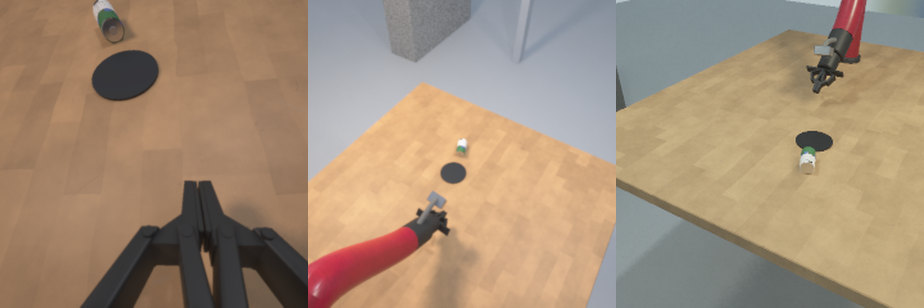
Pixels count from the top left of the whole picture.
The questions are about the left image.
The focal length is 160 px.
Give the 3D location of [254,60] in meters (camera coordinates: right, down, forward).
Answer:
(0.129, -0.119, 0.187)

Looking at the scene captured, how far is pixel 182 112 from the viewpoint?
17.8 centimetres

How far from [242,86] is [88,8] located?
33.8 cm

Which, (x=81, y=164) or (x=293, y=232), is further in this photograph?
(x=81, y=164)

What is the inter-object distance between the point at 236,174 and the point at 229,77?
0.407 ft

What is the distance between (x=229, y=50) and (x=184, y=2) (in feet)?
0.485

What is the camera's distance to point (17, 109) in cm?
23.6

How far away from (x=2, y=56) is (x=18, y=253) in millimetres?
323

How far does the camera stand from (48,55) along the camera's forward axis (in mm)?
277

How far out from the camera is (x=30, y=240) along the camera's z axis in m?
0.156

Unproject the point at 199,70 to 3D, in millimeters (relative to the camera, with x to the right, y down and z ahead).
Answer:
(61, -107, 199)

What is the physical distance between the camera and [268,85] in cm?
16.8

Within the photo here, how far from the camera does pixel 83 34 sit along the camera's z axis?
0.286m

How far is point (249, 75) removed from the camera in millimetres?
179

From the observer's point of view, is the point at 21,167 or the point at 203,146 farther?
the point at 21,167

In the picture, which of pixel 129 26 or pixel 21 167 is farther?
pixel 129 26

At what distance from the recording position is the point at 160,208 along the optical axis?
0.141 metres

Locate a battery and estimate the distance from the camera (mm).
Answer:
[108,21], 232 mm

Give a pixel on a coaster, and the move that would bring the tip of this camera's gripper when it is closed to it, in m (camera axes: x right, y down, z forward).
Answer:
(125, 75), offset (-0.062, -0.126, 0.124)
